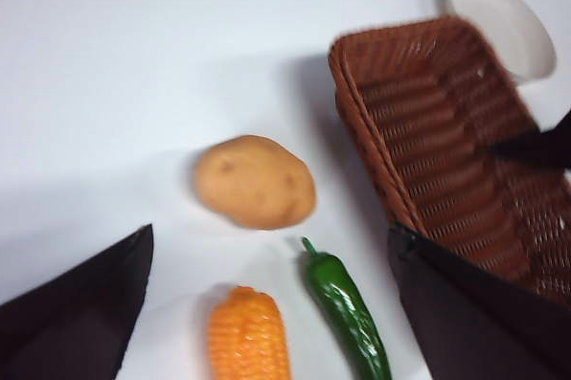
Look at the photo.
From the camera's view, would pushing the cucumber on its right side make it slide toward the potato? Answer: Yes.
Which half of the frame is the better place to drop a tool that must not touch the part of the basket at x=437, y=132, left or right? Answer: Left.
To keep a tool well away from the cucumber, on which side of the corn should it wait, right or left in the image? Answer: Left.
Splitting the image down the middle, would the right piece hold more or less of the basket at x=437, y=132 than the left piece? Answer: More.
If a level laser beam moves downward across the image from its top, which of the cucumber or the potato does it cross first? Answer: The potato.
